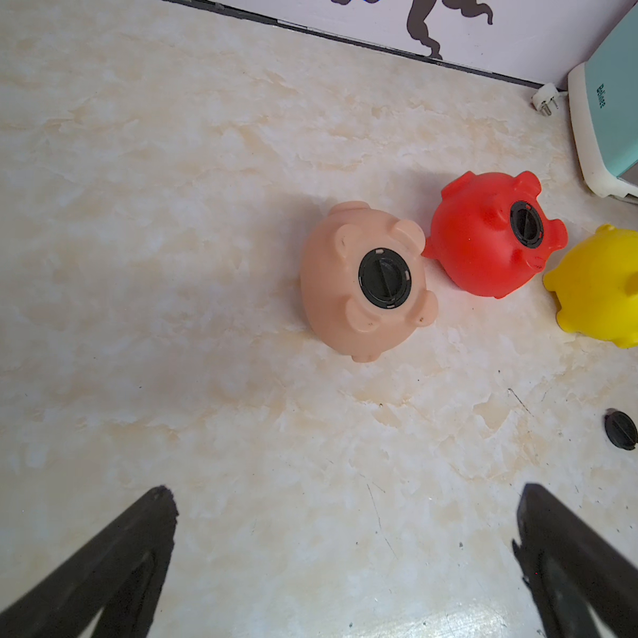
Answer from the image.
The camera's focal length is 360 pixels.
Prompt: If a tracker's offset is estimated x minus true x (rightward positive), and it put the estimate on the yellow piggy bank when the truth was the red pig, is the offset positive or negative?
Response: Positive

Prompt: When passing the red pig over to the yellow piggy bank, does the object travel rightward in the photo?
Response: Yes

